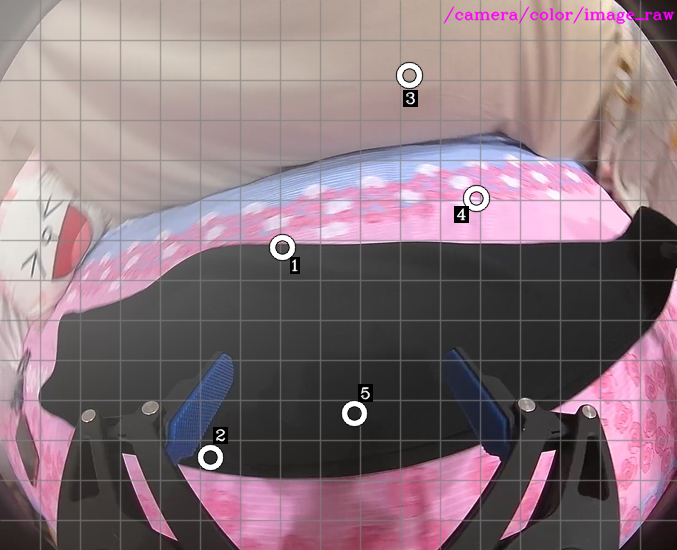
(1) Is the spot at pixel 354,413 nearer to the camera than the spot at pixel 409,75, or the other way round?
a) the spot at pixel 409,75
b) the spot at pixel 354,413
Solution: b) the spot at pixel 354,413
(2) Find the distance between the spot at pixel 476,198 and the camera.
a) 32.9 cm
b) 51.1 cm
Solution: a) 32.9 cm
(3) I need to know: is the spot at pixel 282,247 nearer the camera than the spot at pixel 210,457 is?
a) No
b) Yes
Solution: a) No
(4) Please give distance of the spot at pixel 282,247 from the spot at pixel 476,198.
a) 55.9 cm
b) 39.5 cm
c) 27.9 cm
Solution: c) 27.9 cm
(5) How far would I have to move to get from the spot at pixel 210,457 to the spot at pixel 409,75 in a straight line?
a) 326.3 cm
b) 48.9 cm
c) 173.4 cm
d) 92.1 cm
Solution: b) 48.9 cm
